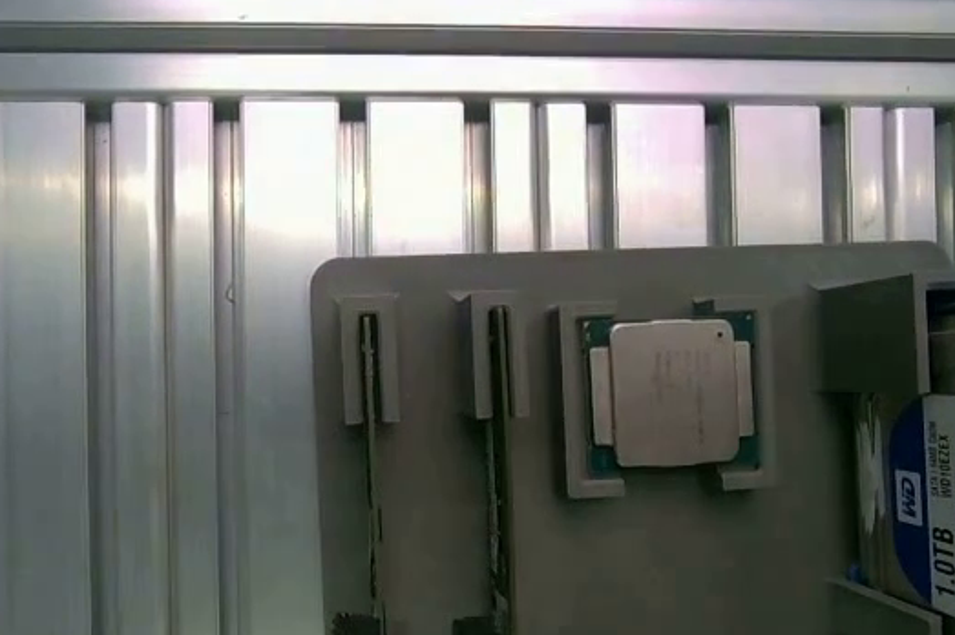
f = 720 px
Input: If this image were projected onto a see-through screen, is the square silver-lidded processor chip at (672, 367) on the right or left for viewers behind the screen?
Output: left
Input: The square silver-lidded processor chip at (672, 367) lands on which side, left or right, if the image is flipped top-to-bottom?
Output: right
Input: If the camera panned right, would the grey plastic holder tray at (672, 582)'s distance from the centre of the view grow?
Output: no
